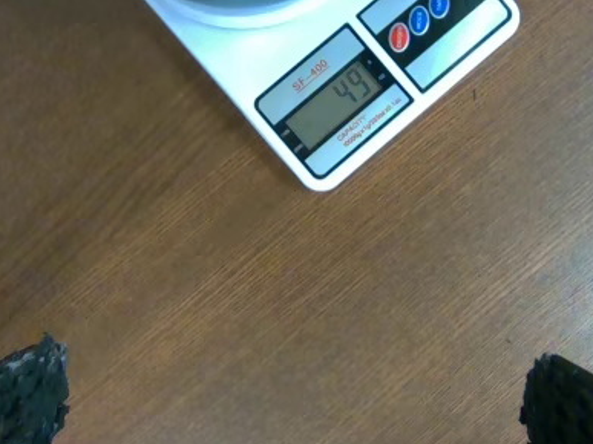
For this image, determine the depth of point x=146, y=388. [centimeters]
27.9 centimeters
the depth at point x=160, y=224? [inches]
11.2 inches
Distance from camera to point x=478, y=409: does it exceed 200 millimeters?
Yes
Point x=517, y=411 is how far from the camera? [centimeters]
26.6 centimeters
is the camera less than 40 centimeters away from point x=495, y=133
Yes
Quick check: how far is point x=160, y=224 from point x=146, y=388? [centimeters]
9.1 centimeters
